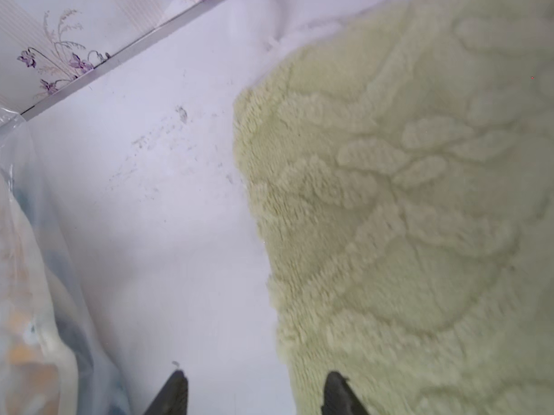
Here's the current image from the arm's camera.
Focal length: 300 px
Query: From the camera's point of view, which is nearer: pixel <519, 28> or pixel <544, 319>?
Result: Pixel <544, 319>.
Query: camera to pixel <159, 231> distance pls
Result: 24.8 cm.
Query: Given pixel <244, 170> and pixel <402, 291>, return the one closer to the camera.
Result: Pixel <402, 291>.
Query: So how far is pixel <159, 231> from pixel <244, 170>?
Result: 9.7 cm.
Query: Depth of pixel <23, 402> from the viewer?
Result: 16.1 cm.
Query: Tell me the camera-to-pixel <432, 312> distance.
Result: 15.4 cm.
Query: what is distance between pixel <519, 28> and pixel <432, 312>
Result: 14.9 cm.
